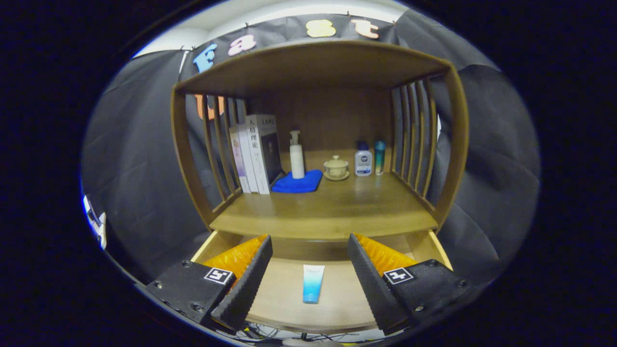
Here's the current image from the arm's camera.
Please compare point (367, 228) and the blue cloth near (299, 182) and say which is nearer to the camera. Answer in JSON. Answer: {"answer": "point (367, 228)"}
Please compare point (354, 84) and the wooden drawer near (424, 243) and say which is nearer to the camera. Answer in JSON. Answer: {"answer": "wooden drawer near (424, 243)"}
Please compare point (388, 234) and the saucer near (339, 179) and say which is nearer to the camera. Answer in JSON. Answer: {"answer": "point (388, 234)"}
Please compare point (310, 276) and the white pump bottle near (296, 156) and say which is nearer to the camera. Answer in JSON. Answer: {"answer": "point (310, 276)"}
Please compare point (303, 168) and point (335, 232) and say which is nearer to the camera. Answer in JSON. Answer: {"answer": "point (335, 232)"}
Please compare point (194, 113) and the small white bottle near (362, 161) and say which is nearer to the camera. Answer in JSON. Answer: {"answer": "small white bottle near (362, 161)"}
I need the actual distance from point (388, 234) to the wooden drawer near (424, 243), not the on-screen one. I need it in centimeters. Answer in JSON. Answer: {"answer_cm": 11.6}
What is the direct line distance between point (194, 113) and the blue cloth near (299, 182) in centimeters? Answer in JSON. Answer: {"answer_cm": 99.1}
